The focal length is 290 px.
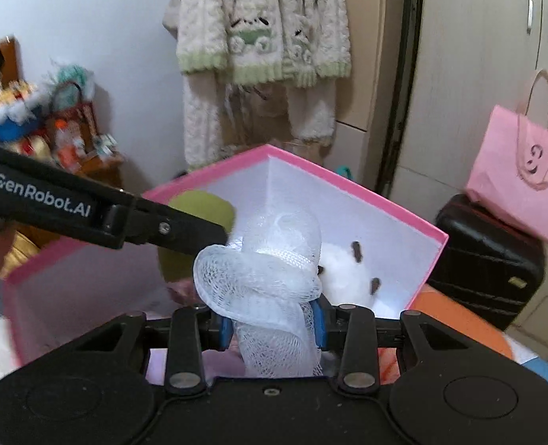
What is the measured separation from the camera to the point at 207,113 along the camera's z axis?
2.667ft

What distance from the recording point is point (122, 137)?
120.1 centimetres

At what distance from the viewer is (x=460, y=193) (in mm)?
762

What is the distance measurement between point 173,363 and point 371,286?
8.48 inches

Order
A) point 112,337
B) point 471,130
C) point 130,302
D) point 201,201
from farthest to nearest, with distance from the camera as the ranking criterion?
point 471,130 > point 130,302 > point 201,201 > point 112,337

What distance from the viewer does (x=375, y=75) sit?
90.9cm

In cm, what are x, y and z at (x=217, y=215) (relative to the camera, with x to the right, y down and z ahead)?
(-3.3, -0.4, 16.9)

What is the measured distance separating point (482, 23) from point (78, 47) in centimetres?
138.6

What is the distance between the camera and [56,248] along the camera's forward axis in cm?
18.3

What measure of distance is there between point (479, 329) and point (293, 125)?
38.95 inches

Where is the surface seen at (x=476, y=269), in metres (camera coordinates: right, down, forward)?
(0.519, 0.117, 0.627)

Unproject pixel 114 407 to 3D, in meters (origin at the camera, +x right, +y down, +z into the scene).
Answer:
(-0.031, 0.036, 0.043)

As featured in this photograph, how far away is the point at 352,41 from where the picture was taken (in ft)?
2.926

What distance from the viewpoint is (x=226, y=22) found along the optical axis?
0.638 meters

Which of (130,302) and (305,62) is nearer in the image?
(130,302)

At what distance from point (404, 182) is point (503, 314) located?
529 mm

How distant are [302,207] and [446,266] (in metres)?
0.585

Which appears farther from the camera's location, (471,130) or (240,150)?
(240,150)

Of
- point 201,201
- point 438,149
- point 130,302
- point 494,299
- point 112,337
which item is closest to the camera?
point 112,337

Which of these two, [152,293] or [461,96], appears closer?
[152,293]

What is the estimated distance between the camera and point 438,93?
70.3 centimetres

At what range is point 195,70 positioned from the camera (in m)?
0.671

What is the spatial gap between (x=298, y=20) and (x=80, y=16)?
864 millimetres
